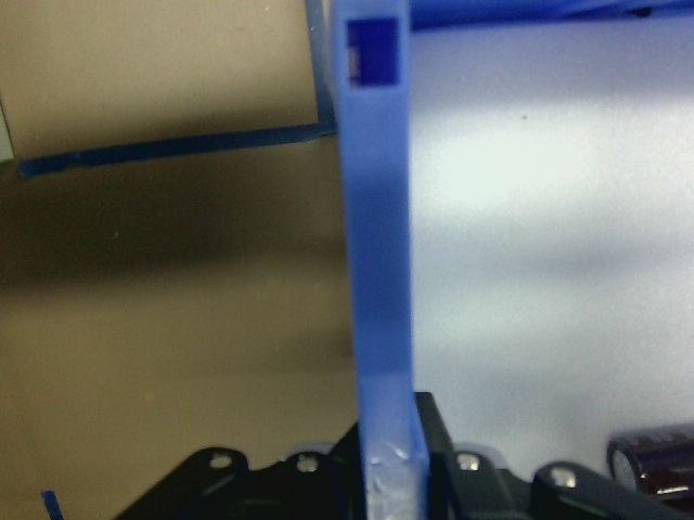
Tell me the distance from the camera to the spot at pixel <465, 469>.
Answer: Approximately 11.1 cm.
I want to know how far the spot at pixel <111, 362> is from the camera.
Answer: Approximately 34.5 cm.
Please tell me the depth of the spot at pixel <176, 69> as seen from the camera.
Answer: Approximately 29.1 cm.
